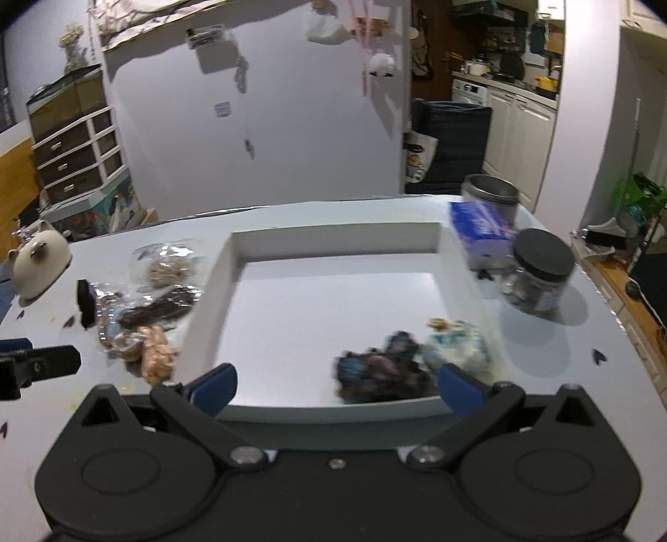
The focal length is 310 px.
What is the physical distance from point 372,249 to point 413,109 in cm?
92.4

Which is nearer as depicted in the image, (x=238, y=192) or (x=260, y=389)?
(x=260, y=389)

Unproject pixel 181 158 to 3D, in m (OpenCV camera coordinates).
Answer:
(-0.630, -0.523, 1.040)

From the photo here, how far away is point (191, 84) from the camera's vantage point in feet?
2.775

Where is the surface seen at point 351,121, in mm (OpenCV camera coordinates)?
(40, -620, 1022)

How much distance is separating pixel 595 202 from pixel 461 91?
5.810 ft

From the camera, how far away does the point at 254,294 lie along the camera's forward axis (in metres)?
0.408

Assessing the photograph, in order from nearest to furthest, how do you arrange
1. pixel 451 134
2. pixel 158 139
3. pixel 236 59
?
pixel 236 59 → pixel 158 139 → pixel 451 134

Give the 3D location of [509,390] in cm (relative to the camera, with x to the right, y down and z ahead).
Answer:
(5.0, 3.0, 7.9)

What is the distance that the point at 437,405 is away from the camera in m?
0.247

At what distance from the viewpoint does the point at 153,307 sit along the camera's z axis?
36.5 centimetres

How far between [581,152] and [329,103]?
1.331 metres

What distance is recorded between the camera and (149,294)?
16.62 inches

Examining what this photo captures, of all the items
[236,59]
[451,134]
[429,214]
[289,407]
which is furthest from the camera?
[451,134]

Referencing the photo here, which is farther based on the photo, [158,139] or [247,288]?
[158,139]

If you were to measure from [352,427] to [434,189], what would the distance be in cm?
123.1

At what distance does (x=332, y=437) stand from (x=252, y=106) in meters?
1.095

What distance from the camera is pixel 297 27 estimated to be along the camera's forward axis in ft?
2.472

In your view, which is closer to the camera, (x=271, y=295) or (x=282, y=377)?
(x=282, y=377)

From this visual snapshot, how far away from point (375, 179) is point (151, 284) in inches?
38.84

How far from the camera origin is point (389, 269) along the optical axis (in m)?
0.434

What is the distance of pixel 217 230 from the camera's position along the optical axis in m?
0.540

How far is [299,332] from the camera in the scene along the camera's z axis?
359mm
